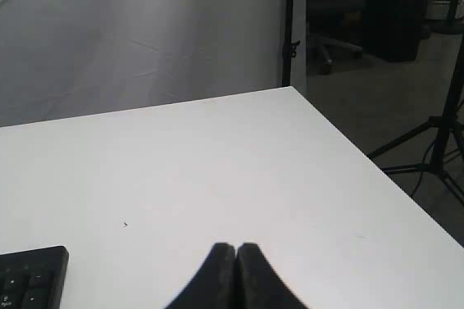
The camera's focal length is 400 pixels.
Compute the lateral displacement of the keyboard at x=15, y=288 from the center of the fingertips. Roughly is fine. Write numbers in words. Left: seventeen centimetres
Estimate how much forward motion is left before the fingertips come level with the keyboard at x=15, y=288. Roughly is fine. Write numbers in words. Eighteen centimetres
